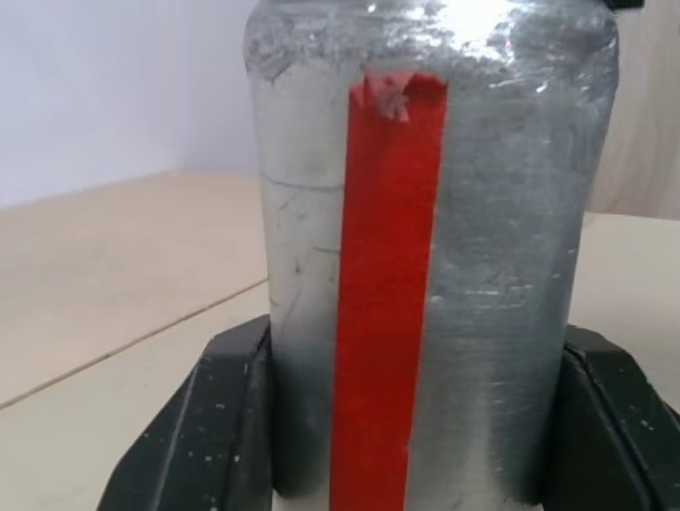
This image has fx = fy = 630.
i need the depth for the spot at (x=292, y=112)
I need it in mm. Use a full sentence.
Measured from the camera, the spot at (x=292, y=112) is 69 millimetres away.
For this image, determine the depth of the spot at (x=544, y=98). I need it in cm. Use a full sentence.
Along the camera's viewing axis, the spot at (x=544, y=98) is 6.5 centimetres out.
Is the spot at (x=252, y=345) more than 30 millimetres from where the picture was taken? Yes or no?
yes
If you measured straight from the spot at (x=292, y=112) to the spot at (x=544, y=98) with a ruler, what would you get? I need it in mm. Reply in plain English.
Straight-line distance, the spot at (x=292, y=112) to the spot at (x=544, y=98): 26 millimetres.
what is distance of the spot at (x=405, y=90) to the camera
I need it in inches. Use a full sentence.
The camera sees the spot at (x=405, y=90) at a depth of 2.5 inches.
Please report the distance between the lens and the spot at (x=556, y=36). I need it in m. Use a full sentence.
The range from the camera to the spot at (x=556, y=36) is 0.064 metres.
